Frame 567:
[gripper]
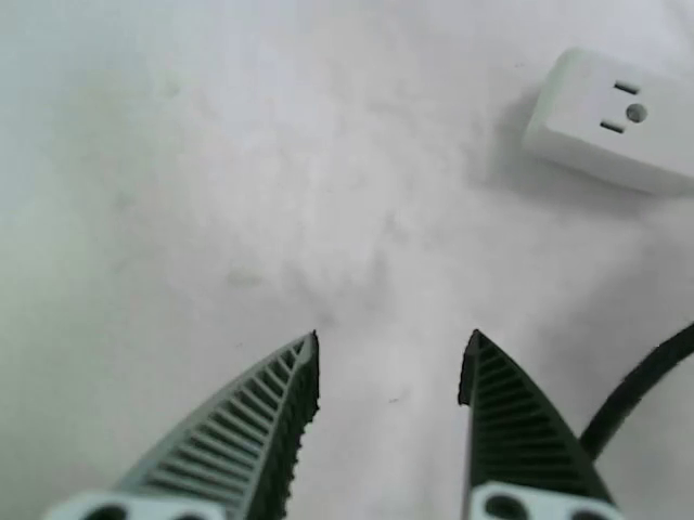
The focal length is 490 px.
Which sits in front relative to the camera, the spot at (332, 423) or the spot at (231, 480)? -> the spot at (231, 480)
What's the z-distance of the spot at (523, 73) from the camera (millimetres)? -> about 180mm
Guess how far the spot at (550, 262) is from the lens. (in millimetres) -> about 175mm
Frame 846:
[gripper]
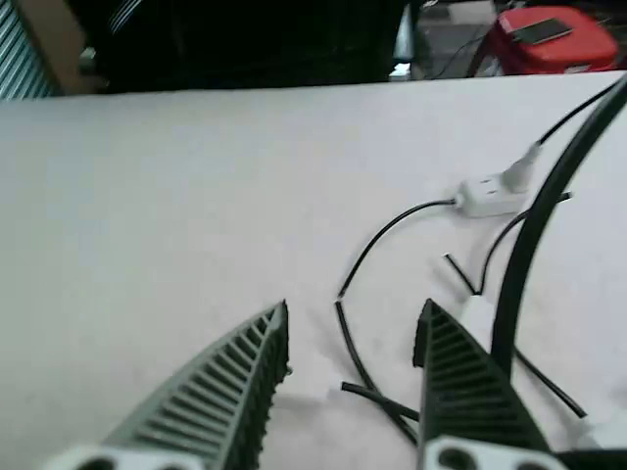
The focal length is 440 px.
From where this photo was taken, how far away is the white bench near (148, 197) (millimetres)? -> about 403mm
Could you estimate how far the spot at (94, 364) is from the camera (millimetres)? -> about 309mm
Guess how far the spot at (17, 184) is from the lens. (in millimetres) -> about 421mm
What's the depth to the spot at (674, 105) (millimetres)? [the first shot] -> about 157mm
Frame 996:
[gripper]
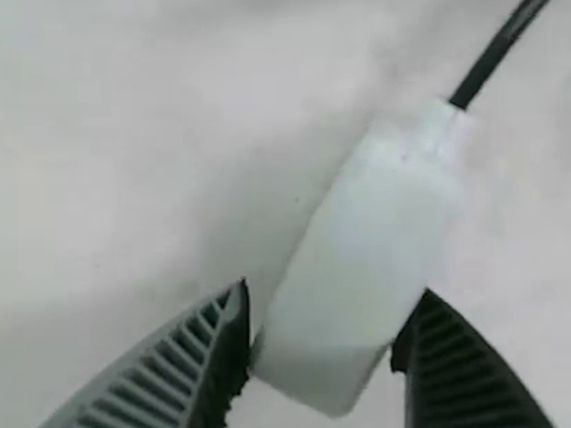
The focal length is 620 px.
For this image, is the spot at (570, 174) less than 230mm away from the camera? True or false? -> true
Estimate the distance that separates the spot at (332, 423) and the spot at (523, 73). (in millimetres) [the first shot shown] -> about 147mm
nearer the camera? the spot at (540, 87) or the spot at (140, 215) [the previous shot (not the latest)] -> the spot at (140, 215)
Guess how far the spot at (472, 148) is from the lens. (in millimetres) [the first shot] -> about 182mm
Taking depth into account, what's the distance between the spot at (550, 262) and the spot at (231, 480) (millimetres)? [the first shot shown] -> about 135mm
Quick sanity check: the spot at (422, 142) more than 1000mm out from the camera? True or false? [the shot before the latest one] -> false
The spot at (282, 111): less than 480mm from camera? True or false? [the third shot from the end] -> true
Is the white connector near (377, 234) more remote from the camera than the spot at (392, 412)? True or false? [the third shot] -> false
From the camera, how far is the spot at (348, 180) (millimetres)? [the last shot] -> about 116mm
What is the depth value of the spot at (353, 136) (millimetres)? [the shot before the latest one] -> about 442mm
